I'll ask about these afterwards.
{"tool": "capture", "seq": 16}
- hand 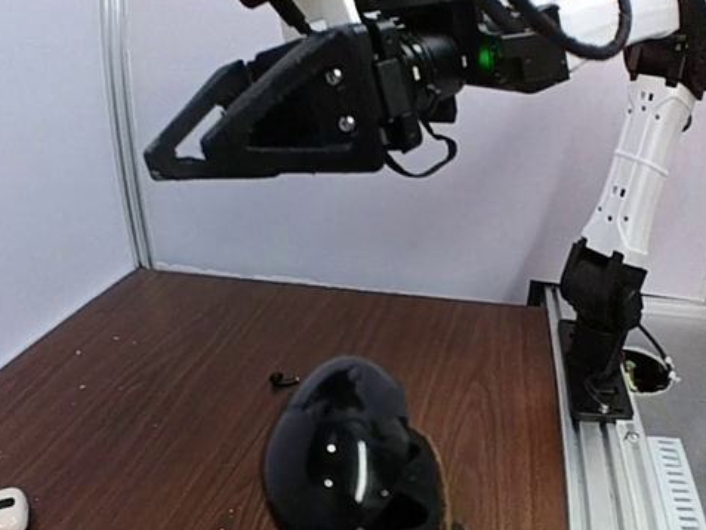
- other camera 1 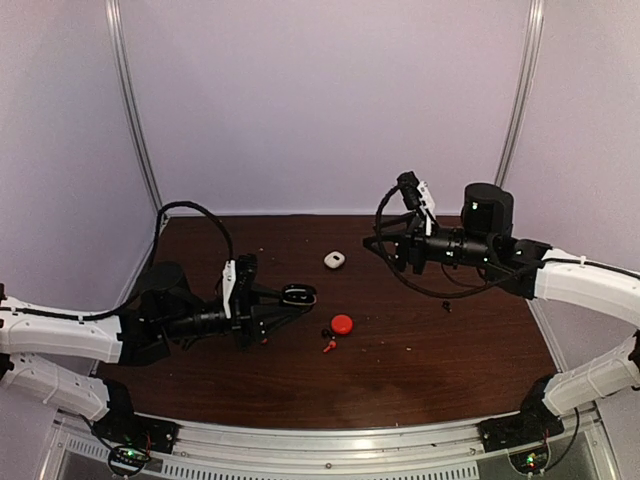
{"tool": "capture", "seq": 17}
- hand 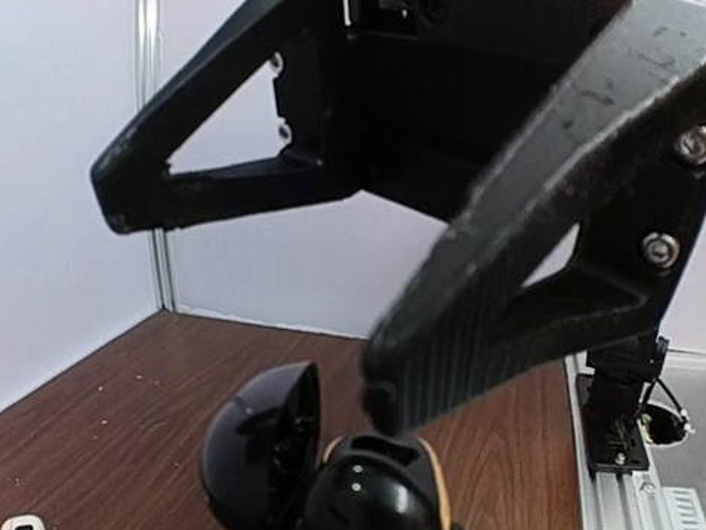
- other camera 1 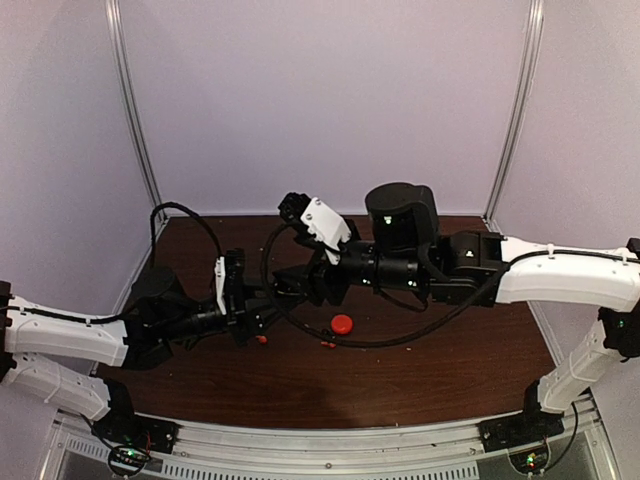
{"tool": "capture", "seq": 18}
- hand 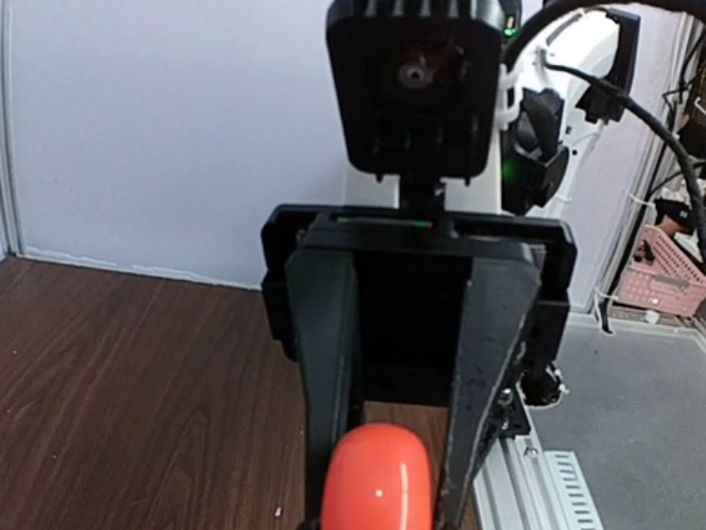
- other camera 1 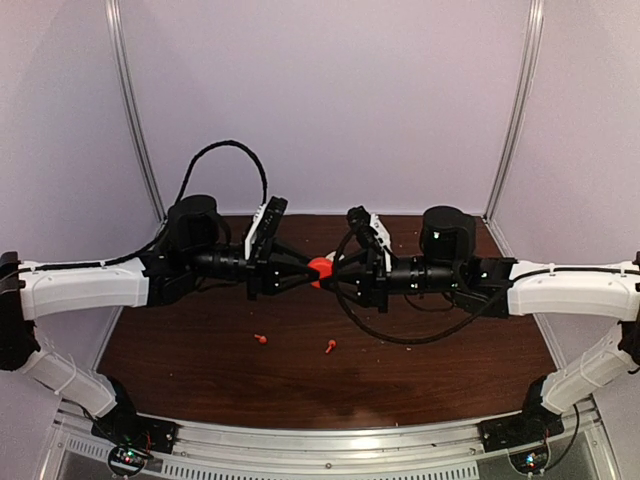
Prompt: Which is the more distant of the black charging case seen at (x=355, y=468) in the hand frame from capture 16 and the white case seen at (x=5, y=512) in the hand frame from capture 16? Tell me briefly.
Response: Probably the white case.

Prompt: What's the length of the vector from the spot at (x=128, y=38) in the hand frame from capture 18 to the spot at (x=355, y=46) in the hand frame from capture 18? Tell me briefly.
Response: Looks like 67.1 centimetres.

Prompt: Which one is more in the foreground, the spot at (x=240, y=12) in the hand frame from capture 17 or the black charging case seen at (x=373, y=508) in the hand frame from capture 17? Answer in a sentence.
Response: The black charging case seen at (x=373, y=508) in the hand frame from capture 17 is in front.

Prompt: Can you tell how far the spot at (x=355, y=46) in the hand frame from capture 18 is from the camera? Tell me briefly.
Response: Depth: 9.3 centimetres.

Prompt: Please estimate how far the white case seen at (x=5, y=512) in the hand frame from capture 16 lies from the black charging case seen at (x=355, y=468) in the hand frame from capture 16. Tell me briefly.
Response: Somewhere around 44.0 centimetres.

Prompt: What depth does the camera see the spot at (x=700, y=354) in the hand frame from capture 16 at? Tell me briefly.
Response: Maybe 53.5 centimetres.

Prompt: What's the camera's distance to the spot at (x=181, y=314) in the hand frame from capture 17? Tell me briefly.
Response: Roughly 86.0 centimetres from the viewpoint.

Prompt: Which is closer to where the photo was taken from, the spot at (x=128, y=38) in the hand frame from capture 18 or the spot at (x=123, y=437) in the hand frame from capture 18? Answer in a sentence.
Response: It's the spot at (x=123, y=437) in the hand frame from capture 18.

